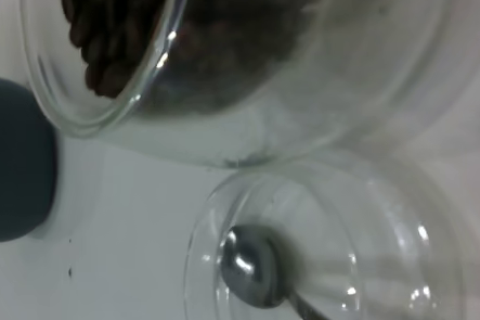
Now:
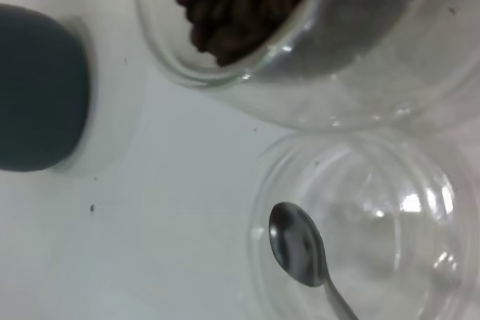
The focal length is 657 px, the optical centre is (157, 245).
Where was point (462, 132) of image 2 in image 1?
[417, 148]
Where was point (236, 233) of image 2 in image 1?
[206, 286]
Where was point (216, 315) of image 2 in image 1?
out of view
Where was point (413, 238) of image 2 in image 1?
[383, 275]
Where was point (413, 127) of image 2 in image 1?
[365, 148]
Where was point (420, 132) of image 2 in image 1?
[374, 153]
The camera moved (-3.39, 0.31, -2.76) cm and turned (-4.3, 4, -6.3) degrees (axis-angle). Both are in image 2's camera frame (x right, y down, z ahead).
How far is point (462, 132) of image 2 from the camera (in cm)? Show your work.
Same point in image 1: (417, 148)
Lens distortion: small
Corrected for the turn = (417, 148) rotated by (4.3, -4, 6.3) degrees = (380, 127)
Parallax in x = 380 − 462 = -82 px
Pixels from centre = 380 − 157 = 223 px
Depth = (focal length × move right − pixels from centre × move ahead) ÷ parallax = (657 × (-3.39) − 223 × (-2.76)) ÷ (-82) = (-2227.23 − (-615.48)) ÷ (-82) = -1611.75 ÷ (-82) = 19.7 cm
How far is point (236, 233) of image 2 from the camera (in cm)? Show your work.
Same point in image 1: (206, 286)
Lens distortion: small
Corrected for the turn = (206, 286) rotated by (4.3, -4, 6.3) degrees = (158, 239)
Parallax in x = 158 − 236 = -78 px
Pixels from centre = 158 − 157 = 1 px
Depth = (focal length × move right − pixels from centre × move ahead) ÷ parallax = (657 × (-3.39) − 1 × (-2.76)) ÷ (-78) = (-2227.23 − (-2.76)) ÷ (-78) = -2224.47 ÷ (-78) = 28.5 cm
